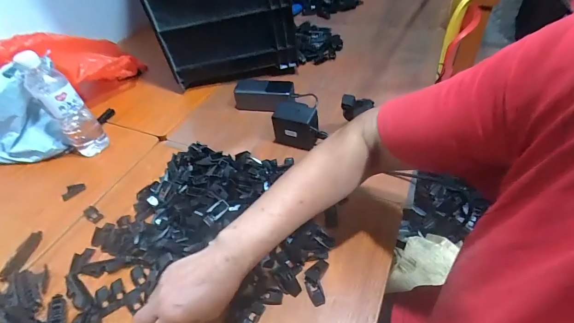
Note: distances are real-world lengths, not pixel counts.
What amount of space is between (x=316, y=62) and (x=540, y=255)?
72.5 centimetres

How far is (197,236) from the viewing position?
17.88 inches

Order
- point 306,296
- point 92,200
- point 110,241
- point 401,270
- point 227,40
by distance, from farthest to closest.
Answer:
point 227,40 → point 401,270 → point 92,200 → point 110,241 → point 306,296

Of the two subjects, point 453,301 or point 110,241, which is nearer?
point 453,301

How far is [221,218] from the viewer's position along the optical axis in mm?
462

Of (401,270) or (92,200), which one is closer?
(92,200)

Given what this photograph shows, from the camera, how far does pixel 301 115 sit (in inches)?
22.18

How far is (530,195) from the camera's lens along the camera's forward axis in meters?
0.239

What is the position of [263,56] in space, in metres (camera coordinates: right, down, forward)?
(-0.060, -0.264, 0.788)

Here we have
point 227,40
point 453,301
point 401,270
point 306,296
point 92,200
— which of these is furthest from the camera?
point 227,40

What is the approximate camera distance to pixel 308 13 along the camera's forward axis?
115.2 cm

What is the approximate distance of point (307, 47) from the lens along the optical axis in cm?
88.9

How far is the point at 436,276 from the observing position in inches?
25.17

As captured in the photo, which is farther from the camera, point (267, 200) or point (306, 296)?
point (306, 296)

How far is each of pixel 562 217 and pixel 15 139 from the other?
0.858 m

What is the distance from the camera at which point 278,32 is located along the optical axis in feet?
2.864

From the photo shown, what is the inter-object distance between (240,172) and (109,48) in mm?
634

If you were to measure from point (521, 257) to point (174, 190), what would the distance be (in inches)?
19.15

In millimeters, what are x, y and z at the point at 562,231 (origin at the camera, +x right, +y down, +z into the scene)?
(189, 48, 213)

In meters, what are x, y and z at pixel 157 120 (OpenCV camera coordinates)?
(-0.302, -0.096, 0.728)

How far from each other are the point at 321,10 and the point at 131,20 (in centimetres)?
71.8

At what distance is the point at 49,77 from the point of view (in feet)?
1.861

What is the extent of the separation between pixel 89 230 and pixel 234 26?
0.542 metres
